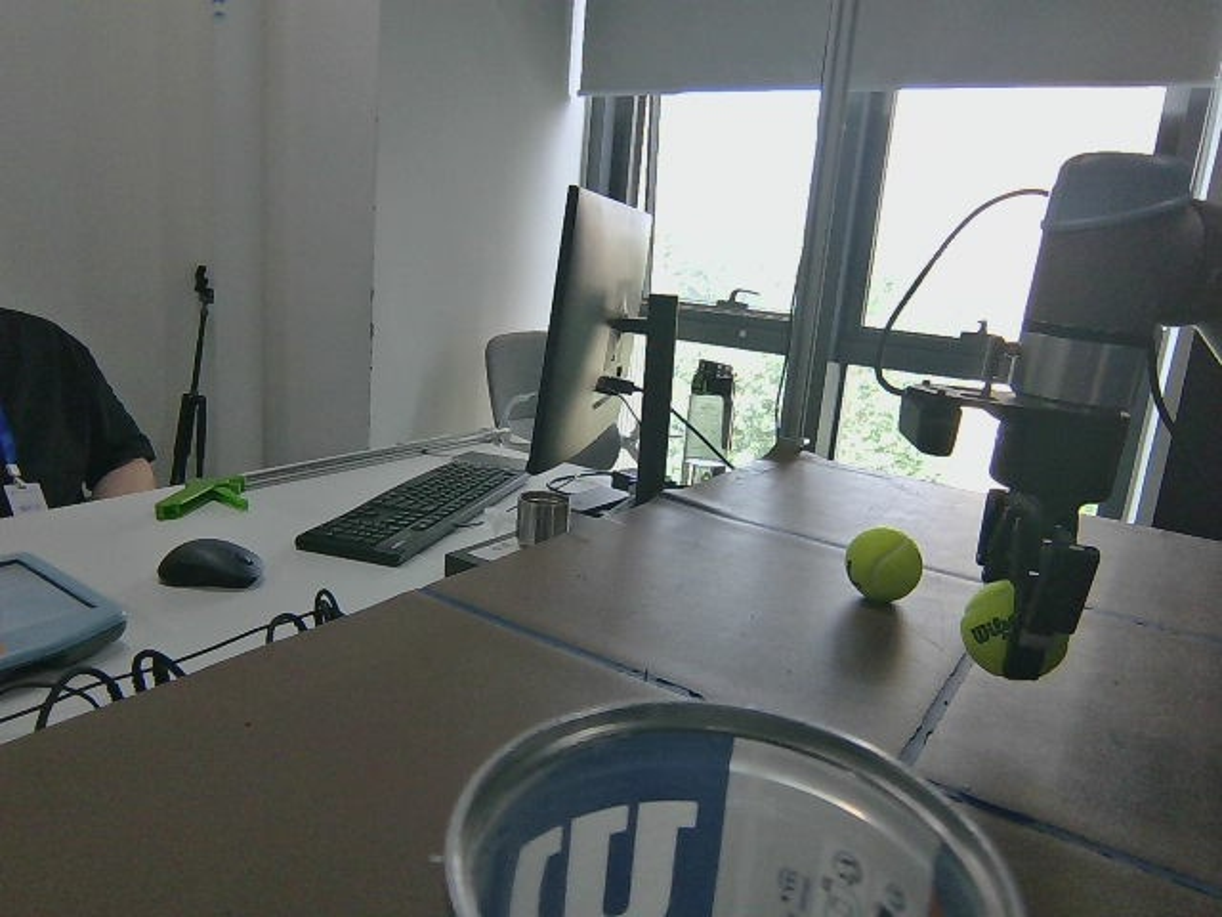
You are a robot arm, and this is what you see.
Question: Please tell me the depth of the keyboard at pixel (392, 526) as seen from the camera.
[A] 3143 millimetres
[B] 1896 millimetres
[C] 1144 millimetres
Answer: [C] 1144 millimetres

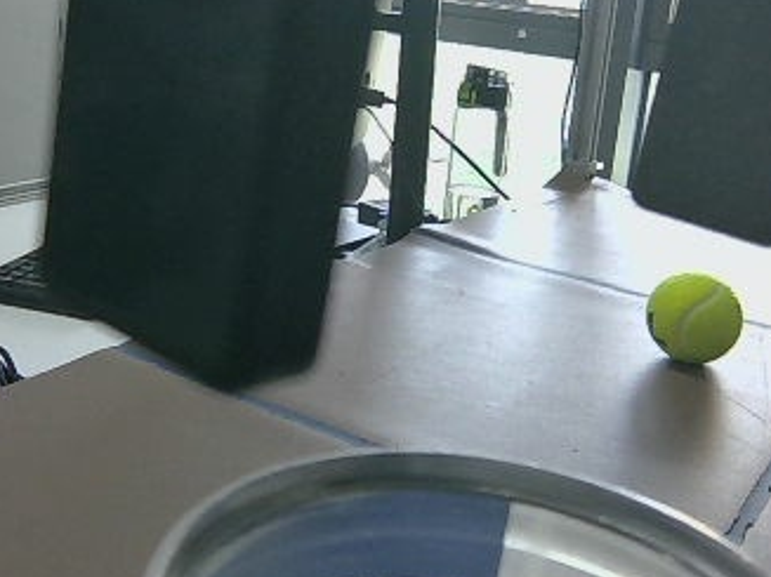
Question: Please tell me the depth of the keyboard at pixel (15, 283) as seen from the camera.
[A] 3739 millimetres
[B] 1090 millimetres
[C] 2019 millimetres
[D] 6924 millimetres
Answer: [B] 1090 millimetres

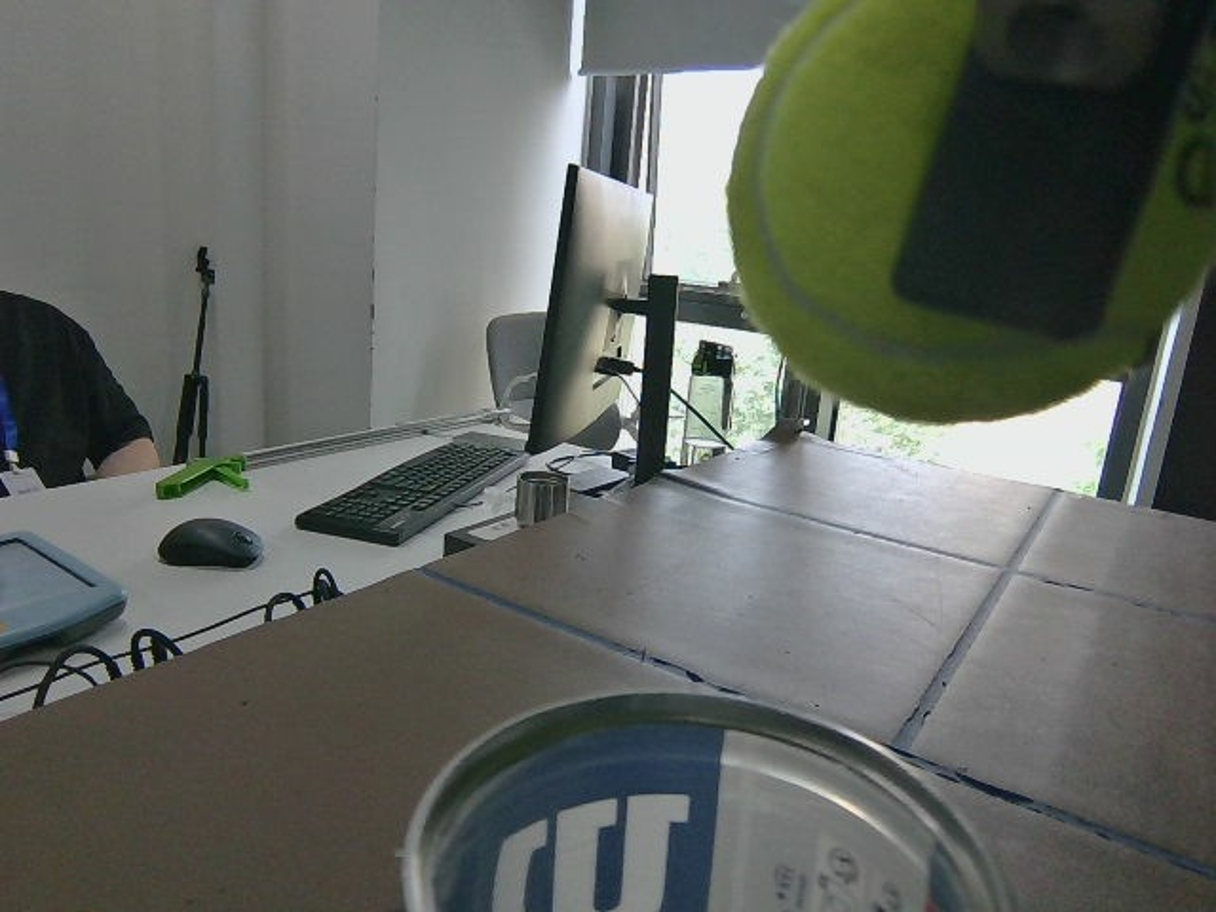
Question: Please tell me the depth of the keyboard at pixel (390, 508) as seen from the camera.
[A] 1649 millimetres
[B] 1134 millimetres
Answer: [B] 1134 millimetres

